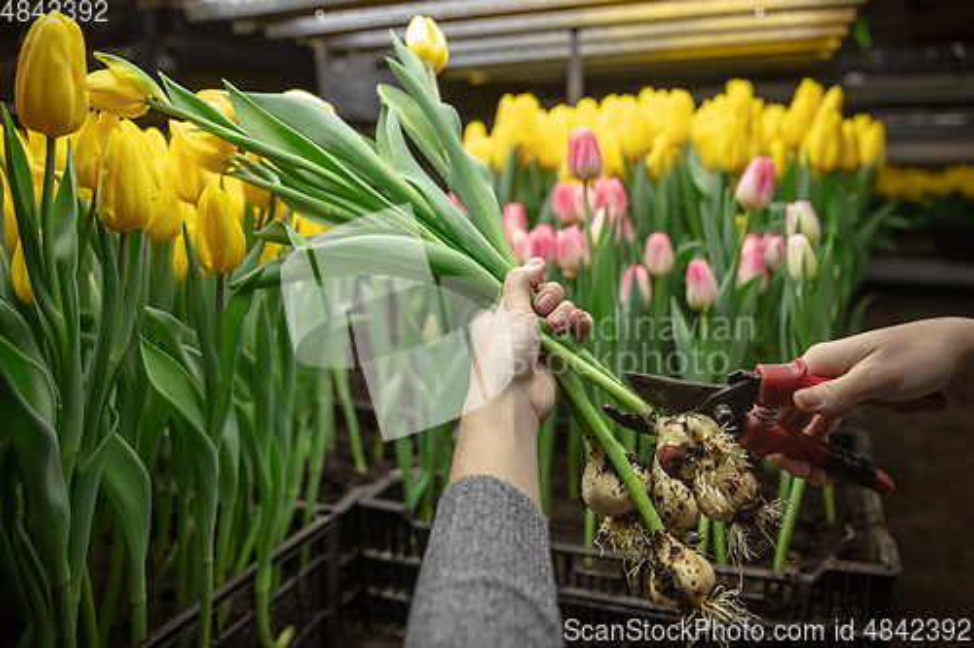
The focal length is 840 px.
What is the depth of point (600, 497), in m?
0.463
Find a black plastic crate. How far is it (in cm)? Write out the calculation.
Pixel: (632, 598)
Endpoints: (351, 563), (893, 590)
Span in pixels = sqrt((893 - 351)**2 + (590 - 563)**2) = 543 px
Physical span ~ 44.7 cm
Distance = focal length * physical span / span in pixels = 840 * 44.7 / 543 = 69.1 cm
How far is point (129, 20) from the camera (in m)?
0.585
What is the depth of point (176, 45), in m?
0.607
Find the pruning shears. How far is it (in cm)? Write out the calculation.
Pixel: (766, 417)
Endpoints: (606, 405), (941, 409)
Span in pixels = sqrt((941 - 606)**2 + (409 - 405)**2) = 335 px
Physical span ~ 18.8 cm
Distance = focal length * physical span / span in pixels = 840 * 18.8 / 335 = 47.1 cm
